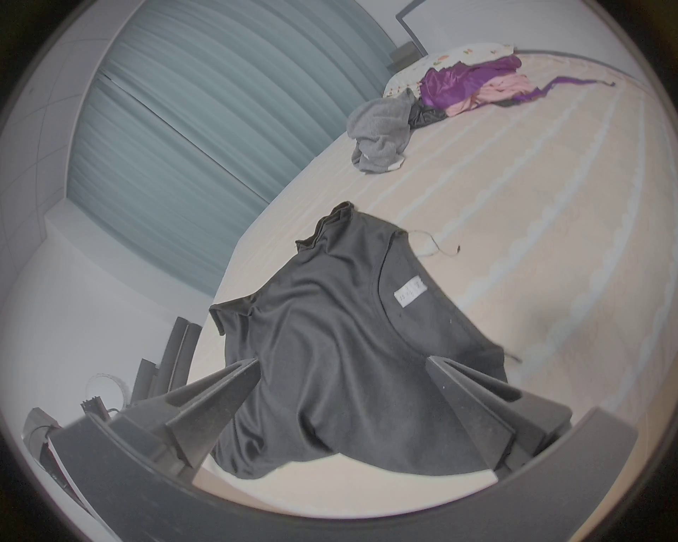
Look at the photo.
(1) How far into the scene is the spot at pixel <231, 327>, counting from the camera? Tell me briefly.
Solution: 42.1cm from the camera.
(2) camera to the spot at pixel <505, 227> distance pls
Tell me briefly.
Solution: Estimated at 14.2cm.
(3) The spot at pixel <308, 312> is how far from the spot at pixel <505, 241>? Tell me briefly.
Solution: Just about 26.8cm.
(4) Estimate the camera's range to the spot at pixel <256, 258>. Tell me briefly.
Solution: The depth is 65.7cm.
(5) Which has the lower depth value, the spot at pixel <308, 312> or the spot at pixel <505, 241>? Tell me briefly.
Solution: The spot at pixel <505, 241> is closest.
(6) How far does the spot at pixel <344, 188> lie from the point of view of this shot? Tell me briefly.
Solution: Close to 44.0cm.
(7) Estimate the distance between the camera and the spot at pixel <232, 160>. Tell me briefly.
Solution: About 122.7cm.
